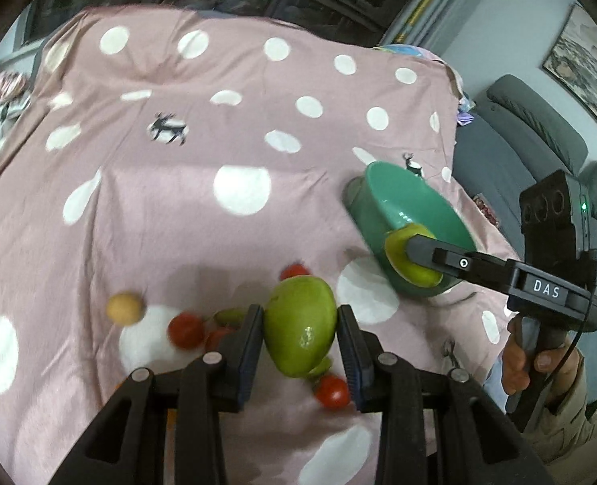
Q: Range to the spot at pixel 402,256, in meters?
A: 0.150m
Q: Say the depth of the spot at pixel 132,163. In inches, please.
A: 8.8in
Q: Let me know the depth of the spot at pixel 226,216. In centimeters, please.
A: 25.9cm
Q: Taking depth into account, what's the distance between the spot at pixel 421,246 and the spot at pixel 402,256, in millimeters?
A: 15mm
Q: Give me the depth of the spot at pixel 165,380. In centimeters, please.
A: 6.5cm
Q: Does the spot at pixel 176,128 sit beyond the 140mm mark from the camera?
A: yep
